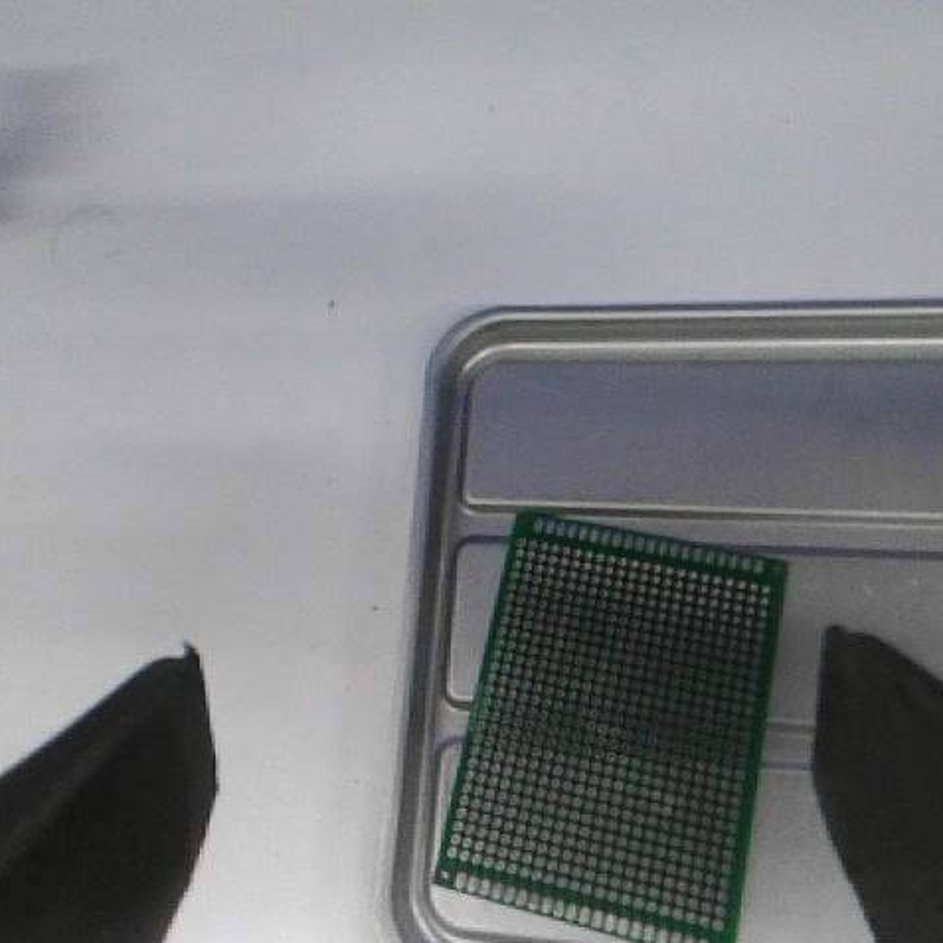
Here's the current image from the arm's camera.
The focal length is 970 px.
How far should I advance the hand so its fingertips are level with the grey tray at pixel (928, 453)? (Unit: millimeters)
104 mm
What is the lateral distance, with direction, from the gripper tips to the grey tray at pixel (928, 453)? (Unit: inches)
3.6 in to the right
